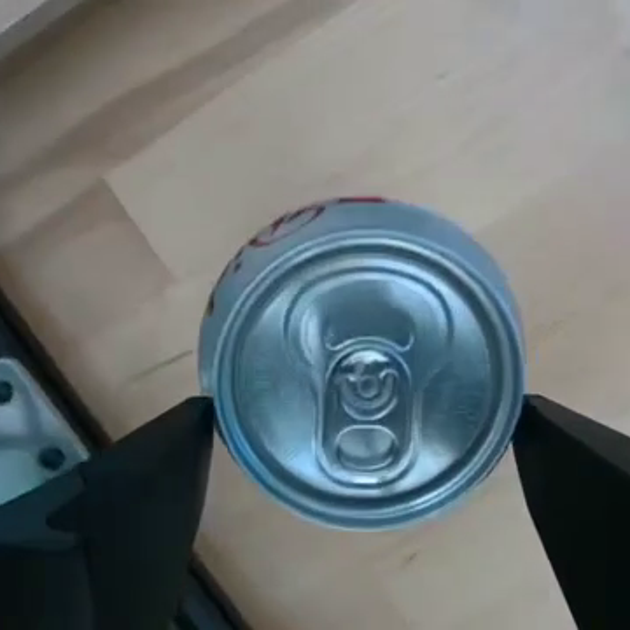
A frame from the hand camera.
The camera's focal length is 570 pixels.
Query: Find the silver can and give the pixel. It may not be in the frame, in which case answer "None".
Result: (361,364)
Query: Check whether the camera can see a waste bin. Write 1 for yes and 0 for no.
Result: 0
